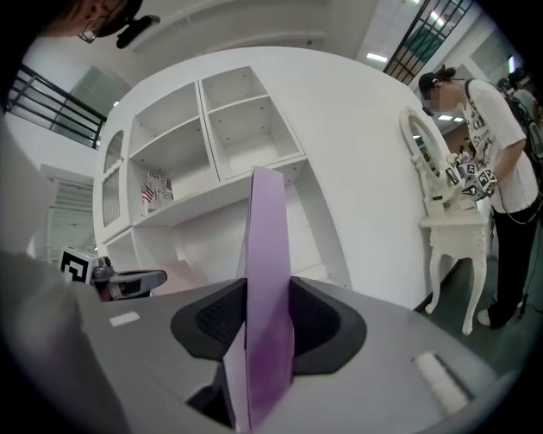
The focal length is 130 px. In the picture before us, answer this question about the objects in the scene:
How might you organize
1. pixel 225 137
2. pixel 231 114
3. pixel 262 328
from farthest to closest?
pixel 225 137 → pixel 231 114 → pixel 262 328

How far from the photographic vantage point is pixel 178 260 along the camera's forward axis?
1.857 feet

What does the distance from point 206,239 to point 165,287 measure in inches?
11.78

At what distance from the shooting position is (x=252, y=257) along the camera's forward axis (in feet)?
0.320

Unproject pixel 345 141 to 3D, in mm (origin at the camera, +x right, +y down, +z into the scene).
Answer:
(425, -434, 631)

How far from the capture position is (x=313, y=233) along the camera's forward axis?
2.007 feet

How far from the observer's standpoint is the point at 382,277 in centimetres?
58.1

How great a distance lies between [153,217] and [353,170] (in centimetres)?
94.7

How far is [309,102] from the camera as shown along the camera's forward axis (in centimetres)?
64.6

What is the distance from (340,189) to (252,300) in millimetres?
684

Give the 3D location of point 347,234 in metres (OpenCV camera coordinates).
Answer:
(0.388, 0.091, 0.607)

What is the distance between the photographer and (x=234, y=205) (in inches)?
25.27

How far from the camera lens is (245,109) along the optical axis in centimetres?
44.2

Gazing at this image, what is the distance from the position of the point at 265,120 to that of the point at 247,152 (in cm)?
18.7

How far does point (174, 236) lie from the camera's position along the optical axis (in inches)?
25.02

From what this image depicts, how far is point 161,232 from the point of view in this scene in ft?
1.682

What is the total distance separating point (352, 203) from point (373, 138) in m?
0.491

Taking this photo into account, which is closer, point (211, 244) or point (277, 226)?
point (277, 226)

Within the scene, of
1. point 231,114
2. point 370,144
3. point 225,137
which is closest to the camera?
point 231,114

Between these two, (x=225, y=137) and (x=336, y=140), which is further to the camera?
(x=336, y=140)

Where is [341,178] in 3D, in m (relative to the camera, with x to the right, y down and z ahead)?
(0.371, -0.202, 0.626)

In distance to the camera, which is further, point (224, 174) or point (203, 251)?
point (203, 251)

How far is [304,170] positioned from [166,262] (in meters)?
0.703
